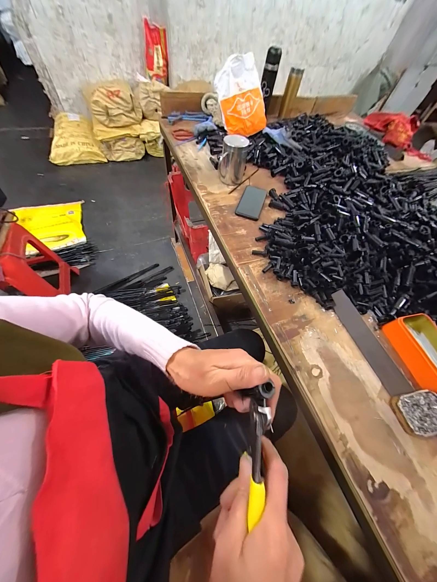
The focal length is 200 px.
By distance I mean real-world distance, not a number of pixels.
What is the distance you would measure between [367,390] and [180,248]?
133.5cm

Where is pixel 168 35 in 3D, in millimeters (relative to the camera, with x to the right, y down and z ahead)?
(-385, -1972, 1507)

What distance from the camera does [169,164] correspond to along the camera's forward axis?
0.986 m

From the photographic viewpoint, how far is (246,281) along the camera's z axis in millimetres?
477

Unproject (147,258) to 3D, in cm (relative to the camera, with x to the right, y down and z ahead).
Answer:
(-49.8, -22.5, 136.7)

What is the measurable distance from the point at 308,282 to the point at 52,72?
2.667 meters

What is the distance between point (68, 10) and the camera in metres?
1.454

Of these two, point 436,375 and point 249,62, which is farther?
point 249,62

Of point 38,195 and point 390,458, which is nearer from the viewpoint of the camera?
point 390,458

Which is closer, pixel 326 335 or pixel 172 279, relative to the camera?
pixel 326 335

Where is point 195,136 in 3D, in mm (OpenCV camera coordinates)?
(-96, -634, 800)

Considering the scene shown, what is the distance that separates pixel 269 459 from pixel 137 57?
2797 millimetres

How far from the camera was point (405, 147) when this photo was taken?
892 millimetres

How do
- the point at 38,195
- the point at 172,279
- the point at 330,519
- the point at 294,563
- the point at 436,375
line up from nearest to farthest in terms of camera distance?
the point at 294,563 < the point at 436,375 < the point at 330,519 < the point at 172,279 < the point at 38,195

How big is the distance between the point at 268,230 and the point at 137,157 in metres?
1.985

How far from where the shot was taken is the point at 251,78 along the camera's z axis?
2.401ft

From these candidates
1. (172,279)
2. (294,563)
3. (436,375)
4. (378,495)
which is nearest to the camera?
(294,563)

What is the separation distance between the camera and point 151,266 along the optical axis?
4.415 ft

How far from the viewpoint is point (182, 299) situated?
124.5cm

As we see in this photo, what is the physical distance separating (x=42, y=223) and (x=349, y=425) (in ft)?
6.463

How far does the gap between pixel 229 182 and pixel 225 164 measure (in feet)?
0.175

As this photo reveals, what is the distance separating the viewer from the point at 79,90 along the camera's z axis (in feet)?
5.551

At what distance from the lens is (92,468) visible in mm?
195
